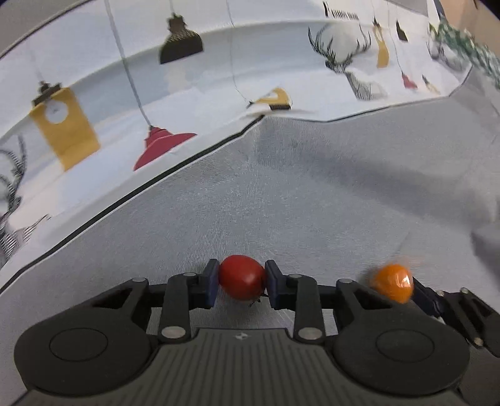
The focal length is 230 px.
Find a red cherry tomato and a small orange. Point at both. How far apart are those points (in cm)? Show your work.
Red cherry tomato: at (242, 276), depth ≈ 13.2 cm
Small orange: at (393, 281), depth ≈ 14.8 cm
Gap in the image plane ≈ 11.9 cm
Depth gap = 14.8 - 13.2 = 1.6 cm
Distance = √(gap in the image plane² + depth gap²) = √(11.9² + 1.6²) = 12.0 cm
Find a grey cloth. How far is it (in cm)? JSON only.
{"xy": [330, 200], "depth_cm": 20.5}
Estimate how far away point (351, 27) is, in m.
0.285
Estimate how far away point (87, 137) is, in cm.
22.0
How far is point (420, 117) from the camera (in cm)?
33.8
